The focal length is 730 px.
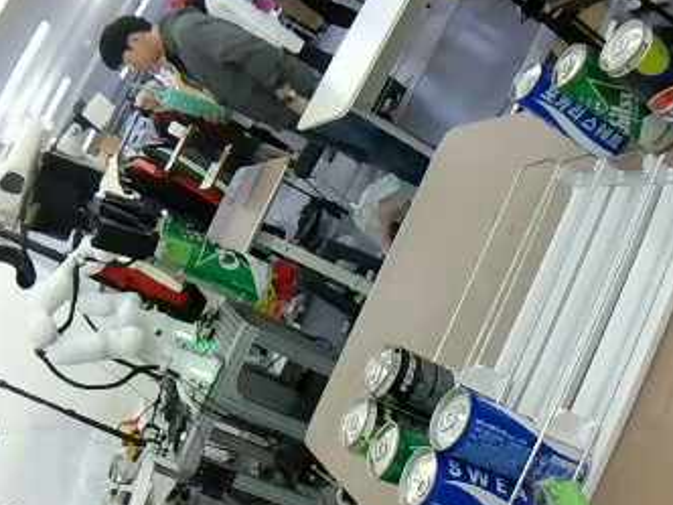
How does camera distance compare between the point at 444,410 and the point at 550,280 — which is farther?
the point at 550,280

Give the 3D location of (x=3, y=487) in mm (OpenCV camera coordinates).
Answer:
(-1621, 1092, 3175)

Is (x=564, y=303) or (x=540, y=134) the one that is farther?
(x=540, y=134)

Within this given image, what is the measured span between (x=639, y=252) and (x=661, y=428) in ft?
0.599

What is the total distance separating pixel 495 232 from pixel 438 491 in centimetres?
46.7

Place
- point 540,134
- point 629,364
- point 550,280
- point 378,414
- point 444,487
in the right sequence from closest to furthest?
point 444,487 → point 629,364 → point 378,414 → point 550,280 → point 540,134

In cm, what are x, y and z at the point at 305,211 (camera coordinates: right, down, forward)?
(-17.4, -22.5, 406.2)

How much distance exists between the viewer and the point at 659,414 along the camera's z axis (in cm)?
53.8

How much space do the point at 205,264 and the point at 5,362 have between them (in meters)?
3.685

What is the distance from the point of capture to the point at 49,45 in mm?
5012

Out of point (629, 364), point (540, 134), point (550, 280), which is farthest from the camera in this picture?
point (540, 134)

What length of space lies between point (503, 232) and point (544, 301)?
17.8 cm

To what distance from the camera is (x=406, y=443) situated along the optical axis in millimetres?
616

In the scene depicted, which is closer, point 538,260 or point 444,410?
point 444,410

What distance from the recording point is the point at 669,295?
57.9 centimetres

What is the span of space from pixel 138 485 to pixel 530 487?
8.512 feet

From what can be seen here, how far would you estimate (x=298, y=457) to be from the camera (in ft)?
10.170

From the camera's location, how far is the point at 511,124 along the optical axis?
103.3 centimetres

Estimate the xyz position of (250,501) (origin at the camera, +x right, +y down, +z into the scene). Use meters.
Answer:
(-0.408, 1.142, 3.254)

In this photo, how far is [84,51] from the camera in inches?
203.17

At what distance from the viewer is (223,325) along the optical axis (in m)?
2.927

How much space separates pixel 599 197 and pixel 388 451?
349 millimetres

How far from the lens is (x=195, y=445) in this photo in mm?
2742
